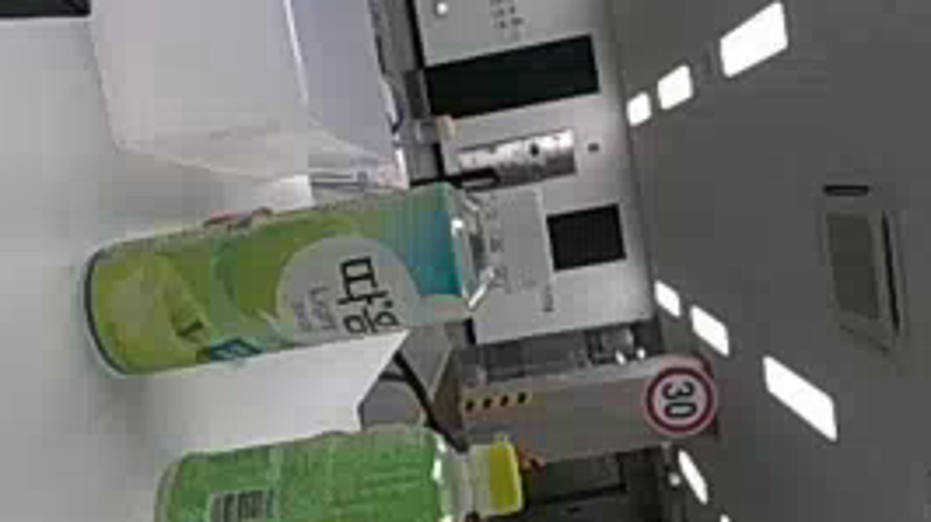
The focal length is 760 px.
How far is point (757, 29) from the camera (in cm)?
503.2
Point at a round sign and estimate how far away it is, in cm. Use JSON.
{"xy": [677, 401], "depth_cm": 480.1}
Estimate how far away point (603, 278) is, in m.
11.146
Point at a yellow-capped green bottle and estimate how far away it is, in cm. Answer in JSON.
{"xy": [309, 509], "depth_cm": 34.8}
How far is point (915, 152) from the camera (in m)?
3.315
